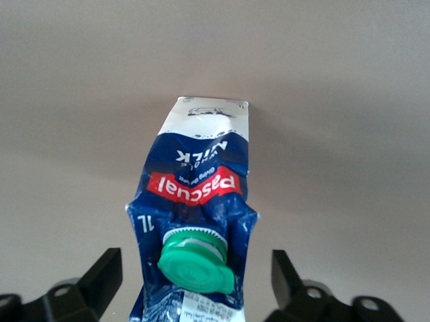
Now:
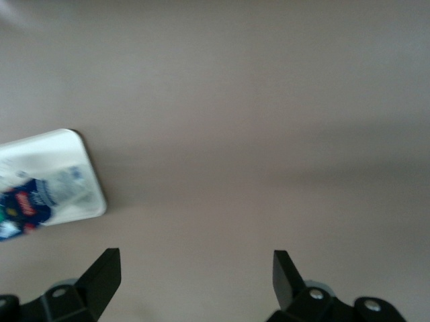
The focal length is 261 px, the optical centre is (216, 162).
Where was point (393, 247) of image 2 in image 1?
[343, 277]
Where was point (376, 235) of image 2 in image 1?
[329, 259]
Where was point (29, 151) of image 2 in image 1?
out of view
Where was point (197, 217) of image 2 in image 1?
[55, 173]
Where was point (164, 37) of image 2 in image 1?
out of view
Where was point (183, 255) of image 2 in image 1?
[29, 226]
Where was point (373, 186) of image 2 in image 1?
[357, 196]
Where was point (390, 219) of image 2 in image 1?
[357, 243]
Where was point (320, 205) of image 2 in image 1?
[266, 204]
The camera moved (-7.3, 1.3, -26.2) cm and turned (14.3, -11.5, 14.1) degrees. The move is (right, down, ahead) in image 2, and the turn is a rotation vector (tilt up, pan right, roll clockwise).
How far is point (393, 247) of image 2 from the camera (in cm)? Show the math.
Same point in image 1: (343, 277)
Lens distortion: small
Without the rotation = (343, 277) rotated by (-14.3, 11.5, -14.1) degrees = (488, 337)
Shift in x = 488 - 393 = 95 px
Pixels from centre = 488 - 216 = 272 px
Depth = (focal length · move right - pixels from centre · move ahead) / shift = (261 · (-7.3) - 272 · (-26.2)) / 95 = (-1905.3 - (-7126.4)) / 95 = 5221.1 / 95 = 55.0 cm
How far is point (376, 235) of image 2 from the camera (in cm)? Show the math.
Same point in image 1: (329, 259)
Lens distortion: small
Without the rotation = (329, 259) rotated by (-14.3, 11.5, -14.1) degrees = (456, 314)
Shift in x = 456 - 376 = 80 px
Pixels from centre = 456 - 216 = 240 px
Depth = (focal length · move right - pixels from centre · move ahead) / shift = (261 · (-7.3) - 240 · (-26.2)) / 80 = (-1905.3 - (-6288)) / 80 = 4382.7 / 80 = 54.8 cm
